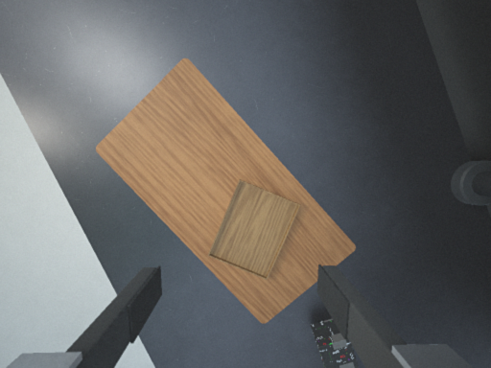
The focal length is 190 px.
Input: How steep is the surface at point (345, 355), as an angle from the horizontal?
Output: 0 deg
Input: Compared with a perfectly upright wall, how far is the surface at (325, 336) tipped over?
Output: 0 deg
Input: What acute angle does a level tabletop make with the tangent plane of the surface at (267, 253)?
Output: 0 deg
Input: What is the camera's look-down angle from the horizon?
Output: 85 deg
